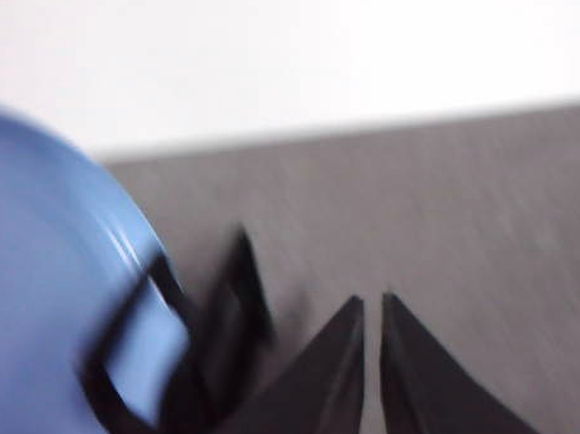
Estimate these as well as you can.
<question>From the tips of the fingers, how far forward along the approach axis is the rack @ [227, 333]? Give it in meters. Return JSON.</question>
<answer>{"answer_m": 0.157}</answer>
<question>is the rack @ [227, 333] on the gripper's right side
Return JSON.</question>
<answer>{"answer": false}</answer>
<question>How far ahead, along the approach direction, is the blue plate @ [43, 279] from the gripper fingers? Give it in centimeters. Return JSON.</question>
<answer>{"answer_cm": 18.1}</answer>
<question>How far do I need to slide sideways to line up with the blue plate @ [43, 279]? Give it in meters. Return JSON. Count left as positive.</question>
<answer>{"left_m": 0.187}</answer>
